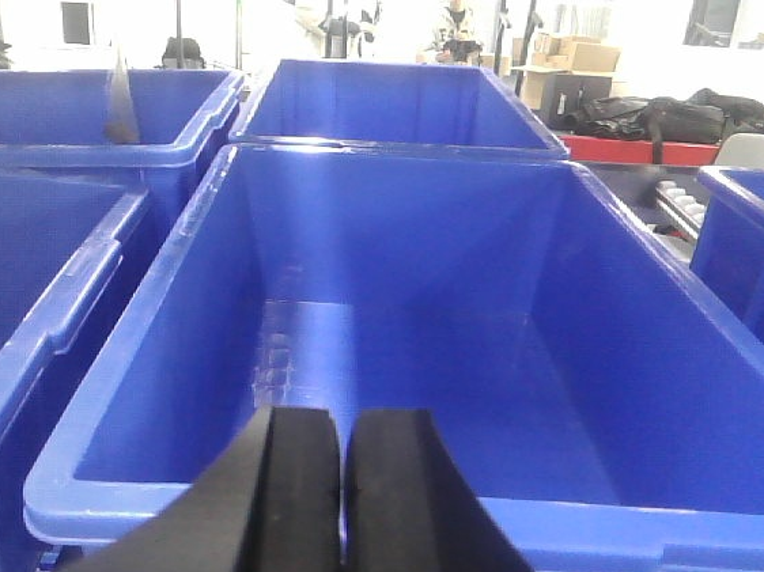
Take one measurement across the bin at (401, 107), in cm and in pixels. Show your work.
Actual size ~ 33.4 cm
Edge pixels: (250, 98), (532, 115)
Size in the image = sqrt((532 - 250)**2 + (115 - 98)**2) = 283 px
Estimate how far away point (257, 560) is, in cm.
7.9
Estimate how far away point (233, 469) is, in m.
0.094
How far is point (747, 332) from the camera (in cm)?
38.2
